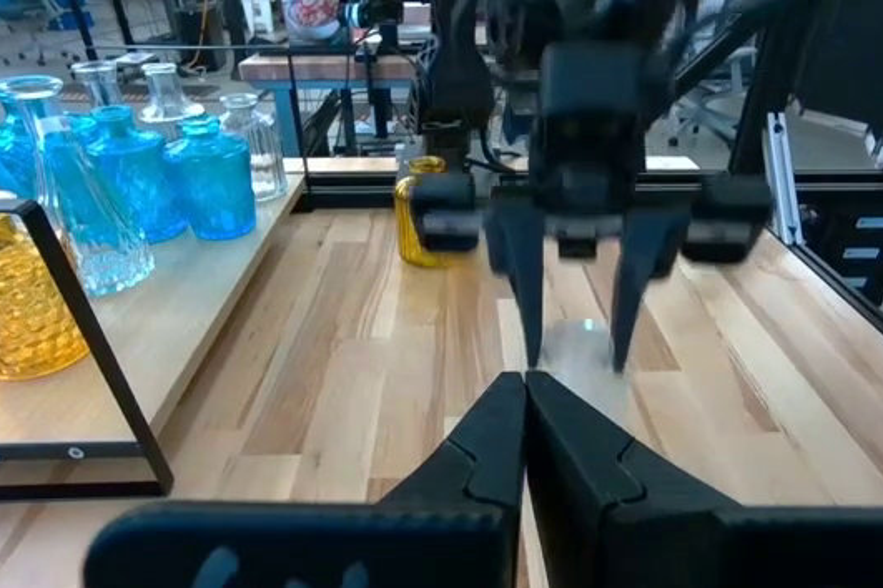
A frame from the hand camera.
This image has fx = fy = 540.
**Question:** how long the blue vase at 207,156 is? Reply in plain English.
**Answer:** It's about 107 mm long.

**Question:** I'm trying to tell which is farther from the camera, the amber vase at 7,318 or the blue vase at 207,156. Reply in plain English.
**Answer:** That's the blue vase.

